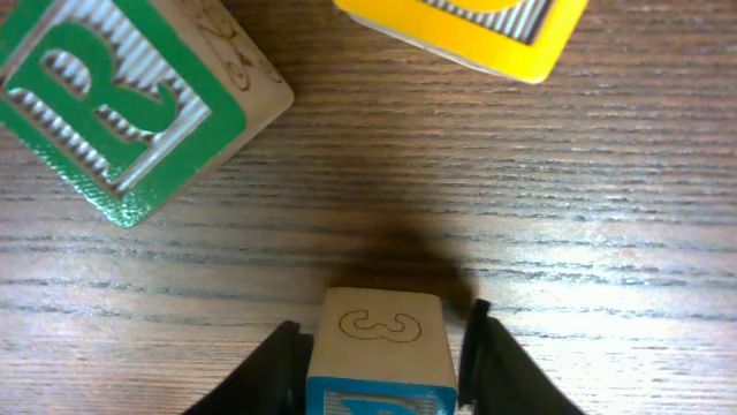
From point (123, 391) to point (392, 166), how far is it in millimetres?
114

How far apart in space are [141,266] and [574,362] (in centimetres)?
12.5

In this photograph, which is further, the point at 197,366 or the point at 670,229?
the point at 197,366

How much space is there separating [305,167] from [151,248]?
0.049 metres

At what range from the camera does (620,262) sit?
3.73 inches

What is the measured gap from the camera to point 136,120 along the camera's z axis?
0.179 ft

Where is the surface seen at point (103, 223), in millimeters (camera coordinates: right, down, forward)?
(-68, 4, 97)

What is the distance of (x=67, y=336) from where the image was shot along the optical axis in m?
0.111

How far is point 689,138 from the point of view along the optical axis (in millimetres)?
83

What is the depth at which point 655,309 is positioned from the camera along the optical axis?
10.0cm

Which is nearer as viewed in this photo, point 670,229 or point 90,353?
point 670,229

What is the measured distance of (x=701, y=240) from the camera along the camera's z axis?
92mm

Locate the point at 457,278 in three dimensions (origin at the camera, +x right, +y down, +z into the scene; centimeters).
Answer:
(2.4, 1.9, 9.8)

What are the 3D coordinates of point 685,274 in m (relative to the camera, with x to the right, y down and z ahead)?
(0.083, 0.018, 0.095)

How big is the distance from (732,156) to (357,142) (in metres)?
0.085

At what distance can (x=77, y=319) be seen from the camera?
0.109m

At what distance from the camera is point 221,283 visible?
10.2 cm

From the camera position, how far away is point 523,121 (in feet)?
0.272

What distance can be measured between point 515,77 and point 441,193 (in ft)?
0.133

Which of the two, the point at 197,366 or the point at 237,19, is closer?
the point at 237,19

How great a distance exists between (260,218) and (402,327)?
0.044 meters
